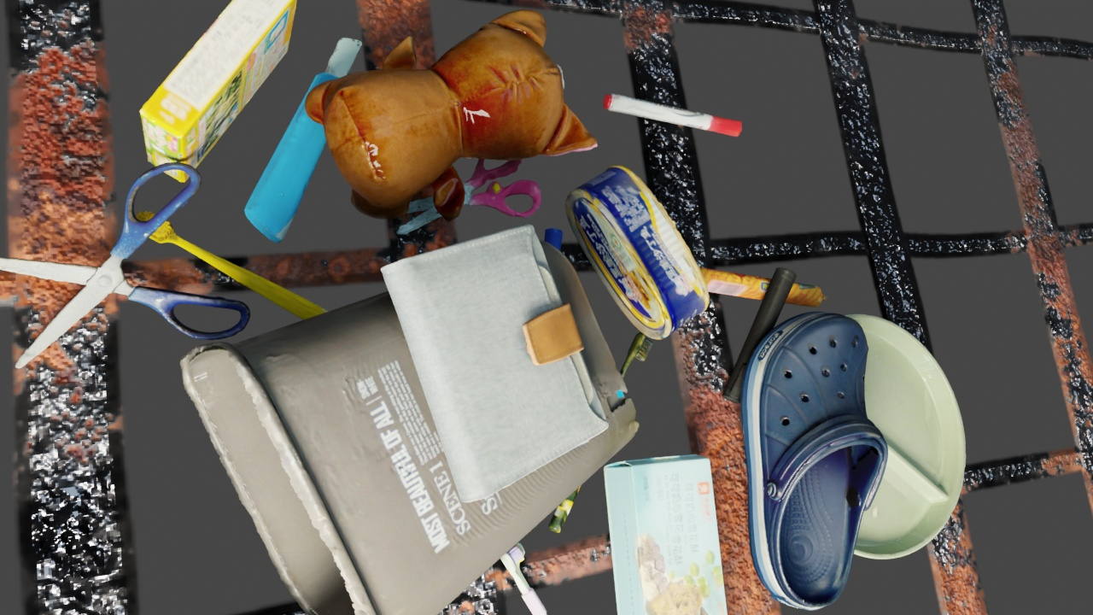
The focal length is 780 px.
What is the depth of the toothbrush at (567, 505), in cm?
65.3
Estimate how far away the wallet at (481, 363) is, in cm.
42.8
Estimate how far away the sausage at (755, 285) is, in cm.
73.6
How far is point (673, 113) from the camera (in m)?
0.735
